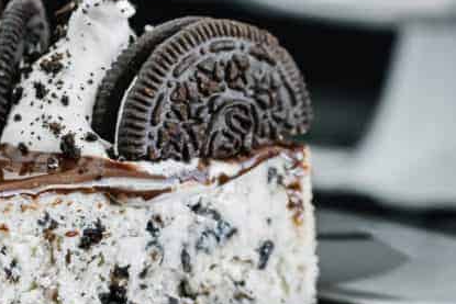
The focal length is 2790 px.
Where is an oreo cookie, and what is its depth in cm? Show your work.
Position in the image: (212, 97)
Edge pixels: (120, 122), (300, 72)
Apparent size = sqrt((300 - 120)^2 + (122 - 72)^2) = 187 px
Real size: about 4.4 cm
Distance from the camera = focal length * real size / apparent size = 2790 * 4.4 / 187 = 65.6 cm
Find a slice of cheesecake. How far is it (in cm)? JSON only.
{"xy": [125, 228], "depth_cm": 64.8}
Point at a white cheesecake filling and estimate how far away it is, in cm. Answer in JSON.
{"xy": [114, 273], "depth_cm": 64.9}
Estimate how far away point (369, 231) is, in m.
0.764
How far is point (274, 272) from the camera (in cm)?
68.4
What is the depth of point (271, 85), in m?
0.676
